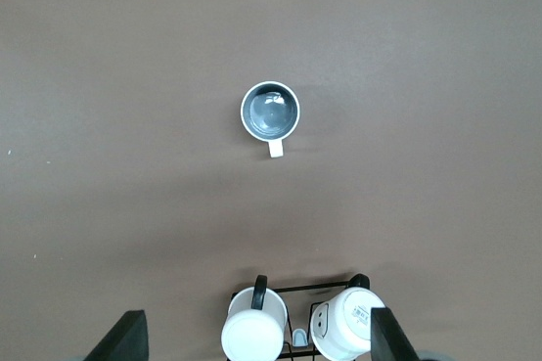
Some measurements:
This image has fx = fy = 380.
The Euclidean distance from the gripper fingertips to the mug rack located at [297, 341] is 0.395 meters.
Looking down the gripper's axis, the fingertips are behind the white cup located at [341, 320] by 0.326 meters.
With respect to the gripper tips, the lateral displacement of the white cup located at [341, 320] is 0.092 meters to the right.
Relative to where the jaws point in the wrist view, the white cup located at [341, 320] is 0.171 meters down.
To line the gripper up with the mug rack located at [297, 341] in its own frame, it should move 0.033 meters to the right and 0.207 meters down.
